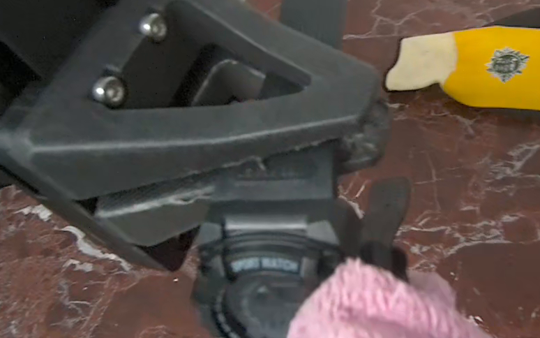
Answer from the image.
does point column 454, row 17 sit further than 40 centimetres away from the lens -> yes
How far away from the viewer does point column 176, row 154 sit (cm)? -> Approximately 11.3 centimetres.
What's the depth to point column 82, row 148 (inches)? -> It's 4.5 inches away.
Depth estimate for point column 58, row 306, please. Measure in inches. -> Estimated at 20.3 inches.
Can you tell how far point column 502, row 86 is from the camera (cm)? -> About 43.1 centimetres.
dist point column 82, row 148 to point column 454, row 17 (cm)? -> My estimate is 52.7 centimetres.
